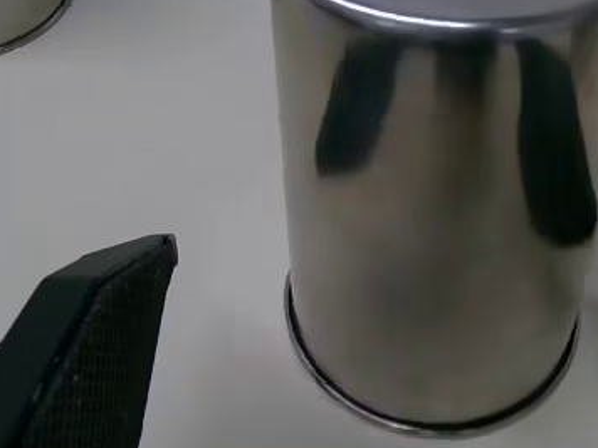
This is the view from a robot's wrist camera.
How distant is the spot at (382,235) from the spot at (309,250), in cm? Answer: 1.8 cm
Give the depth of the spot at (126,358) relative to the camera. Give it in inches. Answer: 3.2 in
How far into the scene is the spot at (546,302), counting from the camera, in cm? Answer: 10.6 cm
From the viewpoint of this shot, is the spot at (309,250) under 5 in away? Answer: yes
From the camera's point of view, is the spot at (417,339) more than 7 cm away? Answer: yes
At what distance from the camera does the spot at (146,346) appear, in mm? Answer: 90 mm
